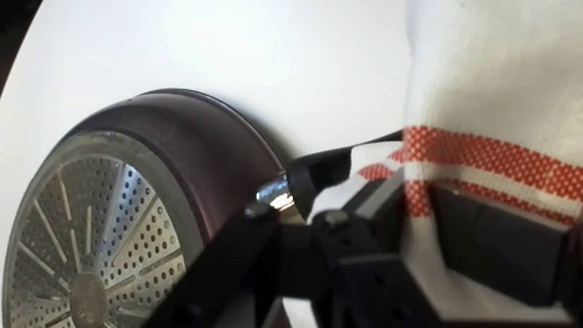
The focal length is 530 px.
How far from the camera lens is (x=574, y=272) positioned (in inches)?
4.23

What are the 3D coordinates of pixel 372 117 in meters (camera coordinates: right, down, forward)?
(0.053, -0.030, 0.340)

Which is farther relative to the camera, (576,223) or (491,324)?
(576,223)

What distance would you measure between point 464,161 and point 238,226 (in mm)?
64

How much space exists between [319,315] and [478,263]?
0.048 meters

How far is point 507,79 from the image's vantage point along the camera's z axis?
0.133 metres

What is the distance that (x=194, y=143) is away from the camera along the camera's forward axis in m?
0.349

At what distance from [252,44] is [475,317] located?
308mm

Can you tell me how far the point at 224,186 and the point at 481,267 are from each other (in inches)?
8.54

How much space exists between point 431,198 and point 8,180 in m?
0.561

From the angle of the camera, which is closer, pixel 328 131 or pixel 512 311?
pixel 512 311

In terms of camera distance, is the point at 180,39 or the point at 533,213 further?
the point at 180,39

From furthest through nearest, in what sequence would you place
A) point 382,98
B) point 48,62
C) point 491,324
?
1. point 48,62
2. point 382,98
3. point 491,324

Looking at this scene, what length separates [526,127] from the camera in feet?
0.446

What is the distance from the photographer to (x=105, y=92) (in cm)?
49.9

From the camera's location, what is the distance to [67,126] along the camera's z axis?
0.530 metres

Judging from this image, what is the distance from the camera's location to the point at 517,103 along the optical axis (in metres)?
0.135

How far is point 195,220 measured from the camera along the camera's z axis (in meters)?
0.323

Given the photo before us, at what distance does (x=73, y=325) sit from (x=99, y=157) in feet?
0.402

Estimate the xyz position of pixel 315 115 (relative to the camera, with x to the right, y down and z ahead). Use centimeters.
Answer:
(1.7, -3.4, 36.5)

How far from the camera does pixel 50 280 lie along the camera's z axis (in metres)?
0.413

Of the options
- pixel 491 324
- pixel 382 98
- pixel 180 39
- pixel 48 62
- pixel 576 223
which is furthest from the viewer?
pixel 48 62

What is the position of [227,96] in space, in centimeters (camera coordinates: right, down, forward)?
(-5.0, -5.3, 41.2)
